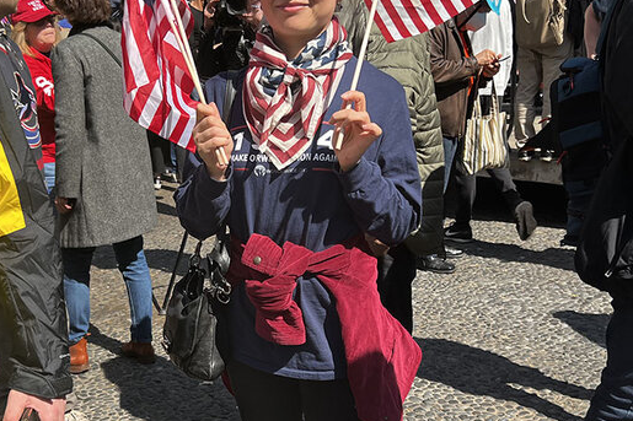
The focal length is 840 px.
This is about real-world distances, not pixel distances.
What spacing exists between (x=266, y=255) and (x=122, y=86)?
2470mm

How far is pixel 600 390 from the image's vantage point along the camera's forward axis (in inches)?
102

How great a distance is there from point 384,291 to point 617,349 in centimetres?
120

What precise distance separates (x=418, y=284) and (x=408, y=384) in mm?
3620

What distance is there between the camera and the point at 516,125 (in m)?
7.91

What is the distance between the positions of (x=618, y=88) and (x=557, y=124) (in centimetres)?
41

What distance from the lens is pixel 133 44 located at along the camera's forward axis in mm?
2305

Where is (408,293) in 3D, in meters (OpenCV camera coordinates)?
(0.40, 0.36, 3.65)

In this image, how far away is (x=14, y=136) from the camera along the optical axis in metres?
1.95

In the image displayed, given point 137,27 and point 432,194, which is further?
point 432,194

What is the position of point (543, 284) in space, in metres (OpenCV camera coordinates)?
(1.56, 0.51, 5.81)

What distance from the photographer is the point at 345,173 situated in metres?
1.98

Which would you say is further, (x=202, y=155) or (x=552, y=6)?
(x=552, y=6)

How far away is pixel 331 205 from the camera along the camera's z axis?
2.09m

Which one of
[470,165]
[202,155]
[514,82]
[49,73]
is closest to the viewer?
[202,155]

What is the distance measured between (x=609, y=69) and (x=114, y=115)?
8.75 ft

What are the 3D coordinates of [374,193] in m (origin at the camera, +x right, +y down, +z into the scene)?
(0.14, -0.04, 1.99)

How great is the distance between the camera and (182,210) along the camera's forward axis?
2163mm

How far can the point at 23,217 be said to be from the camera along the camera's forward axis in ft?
6.37

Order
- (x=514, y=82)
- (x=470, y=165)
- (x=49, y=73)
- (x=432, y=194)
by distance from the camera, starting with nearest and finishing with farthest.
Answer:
1. (x=432, y=194)
2. (x=49, y=73)
3. (x=470, y=165)
4. (x=514, y=82)

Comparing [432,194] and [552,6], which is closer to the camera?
[432,194]

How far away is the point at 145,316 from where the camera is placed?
14.9 feet

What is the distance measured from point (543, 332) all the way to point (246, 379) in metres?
3.10
